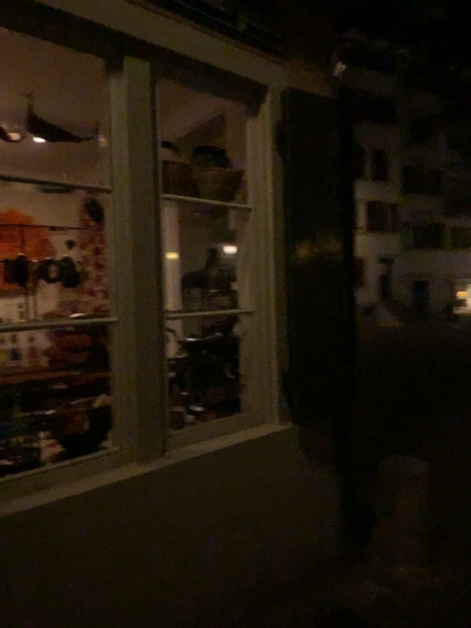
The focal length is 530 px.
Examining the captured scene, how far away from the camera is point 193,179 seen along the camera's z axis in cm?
228

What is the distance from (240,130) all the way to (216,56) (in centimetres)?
79

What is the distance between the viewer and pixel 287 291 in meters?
2.41

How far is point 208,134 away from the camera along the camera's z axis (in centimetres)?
339

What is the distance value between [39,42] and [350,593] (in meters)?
2.87

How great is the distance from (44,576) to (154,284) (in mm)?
1013

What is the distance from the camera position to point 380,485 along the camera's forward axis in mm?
2723

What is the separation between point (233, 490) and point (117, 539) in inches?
21.9

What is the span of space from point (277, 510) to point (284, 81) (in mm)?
1969

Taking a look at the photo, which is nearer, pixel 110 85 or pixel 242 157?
pixel 110 85

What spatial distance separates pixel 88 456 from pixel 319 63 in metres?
2.14

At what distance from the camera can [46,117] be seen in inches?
125

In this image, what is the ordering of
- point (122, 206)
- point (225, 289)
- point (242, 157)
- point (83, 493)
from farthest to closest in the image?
point (242, 157)
point (225, 289)
point (122, 206)
point (83, 493)

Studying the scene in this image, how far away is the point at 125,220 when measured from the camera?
194 centimetres

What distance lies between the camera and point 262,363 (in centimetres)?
243

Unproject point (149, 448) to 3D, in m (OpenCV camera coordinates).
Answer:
(-0.32, 0.53, 1.97)

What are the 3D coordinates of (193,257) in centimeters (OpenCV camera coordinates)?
(-27, -33, 356)

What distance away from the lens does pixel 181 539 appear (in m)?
2.00

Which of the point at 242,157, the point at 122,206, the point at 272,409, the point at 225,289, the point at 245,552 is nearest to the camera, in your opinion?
the point at 122,206

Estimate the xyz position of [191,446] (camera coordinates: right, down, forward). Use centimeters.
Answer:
(-17, 56, 211)

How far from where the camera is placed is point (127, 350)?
197cm

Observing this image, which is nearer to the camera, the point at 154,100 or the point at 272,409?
the point at 154,100
